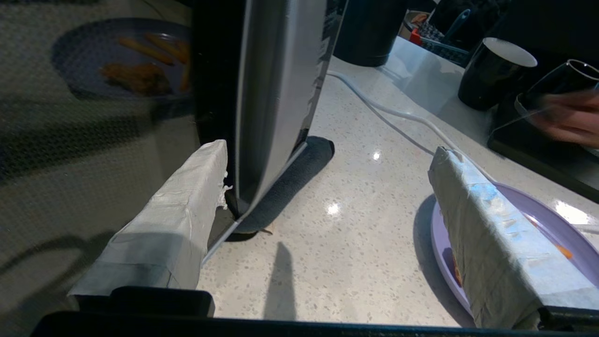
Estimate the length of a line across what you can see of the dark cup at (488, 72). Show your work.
Physical size ≈ 8.1 cm
Opposite edges: (470, 61), (512, 87)
Size in the image = √((512 − 470)² + (87 − 61)²) = 49 px
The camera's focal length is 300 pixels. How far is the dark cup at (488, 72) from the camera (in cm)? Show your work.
Depth = focal length × physical size ÷ size in the image = 300 × 8.1 ÷ 49 = 49.6 cm
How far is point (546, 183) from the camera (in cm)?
44.1
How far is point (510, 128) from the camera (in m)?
0.478
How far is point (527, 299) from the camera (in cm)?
6.9
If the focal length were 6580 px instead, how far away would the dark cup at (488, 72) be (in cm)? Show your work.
Depth = focal length × physical size ÷ size in the image = 6580 × 8.1 ÷ 49 = 1087.7 cm
